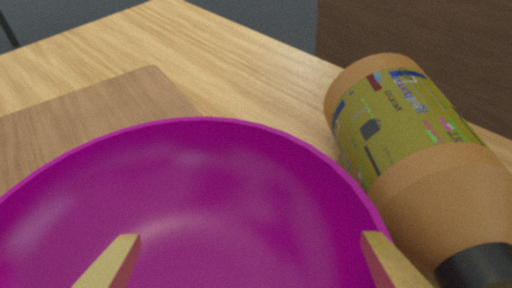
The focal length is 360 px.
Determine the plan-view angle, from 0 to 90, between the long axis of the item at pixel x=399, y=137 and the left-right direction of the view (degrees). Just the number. 83
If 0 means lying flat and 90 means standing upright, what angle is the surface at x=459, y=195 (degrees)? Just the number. 37
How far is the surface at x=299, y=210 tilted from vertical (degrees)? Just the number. 40
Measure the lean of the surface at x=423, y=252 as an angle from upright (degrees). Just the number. 7
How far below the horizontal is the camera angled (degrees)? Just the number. 43
